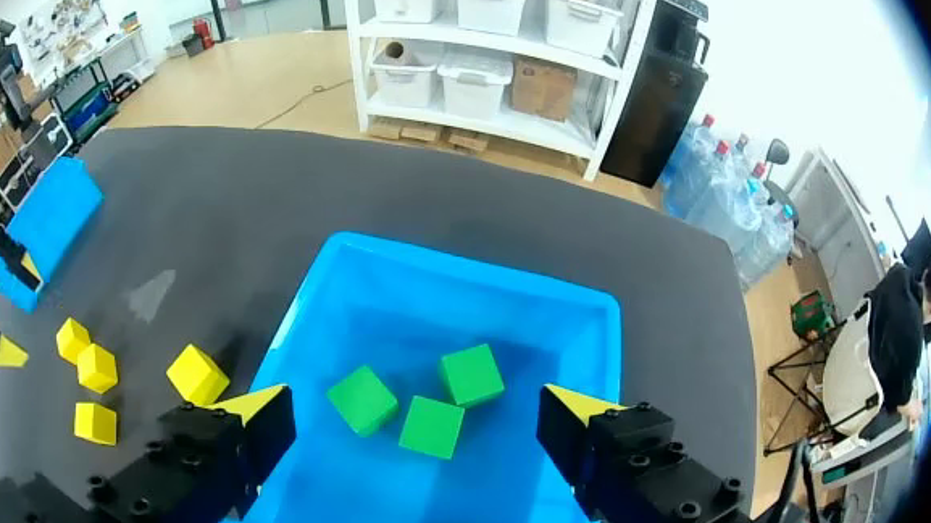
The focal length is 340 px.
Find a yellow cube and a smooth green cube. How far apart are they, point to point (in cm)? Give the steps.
Yellow cube: at (197, 378), depth ≈ 18.0 cm
Smooth green cube: at (470, 372), depth ≈ 18.3 cm
Offset in the image plane ≈ 17.6 cm
Depth offset = 18.3 − 18.0 = 0.3 cm
Straight-line distance = √(offset in the image plane² + depth offset²) = √(17.6² + 0.3²) = 17.6 cm
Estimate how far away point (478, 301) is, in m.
0.191
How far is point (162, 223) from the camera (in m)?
0.294
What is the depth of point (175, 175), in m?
0.340
